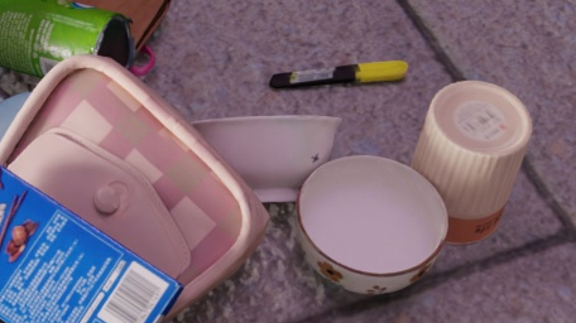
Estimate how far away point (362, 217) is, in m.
0.842
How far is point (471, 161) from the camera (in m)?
0.870
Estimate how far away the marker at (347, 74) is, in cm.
101.7
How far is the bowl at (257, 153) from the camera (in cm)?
90.2
